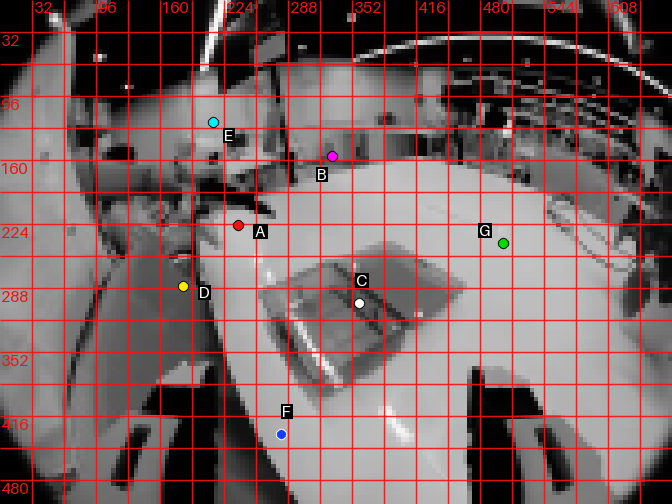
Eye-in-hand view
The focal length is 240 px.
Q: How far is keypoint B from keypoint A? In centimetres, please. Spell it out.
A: Four hundred sixty-four centimetres.
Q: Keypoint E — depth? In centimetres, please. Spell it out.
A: Three hundred eighty-three centimetres.
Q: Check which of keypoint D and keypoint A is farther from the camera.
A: Keypoint A.
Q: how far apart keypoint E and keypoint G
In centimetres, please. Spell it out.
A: Five hundred fifteen centimetres.
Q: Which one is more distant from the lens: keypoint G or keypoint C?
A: Keypoint G.
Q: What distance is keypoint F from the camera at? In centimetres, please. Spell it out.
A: Eighteen centimetres.
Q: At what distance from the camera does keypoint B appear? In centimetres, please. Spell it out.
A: Four hundred eighty-three centimetres.
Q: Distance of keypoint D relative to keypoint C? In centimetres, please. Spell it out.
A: Twenty-nine centimetres.
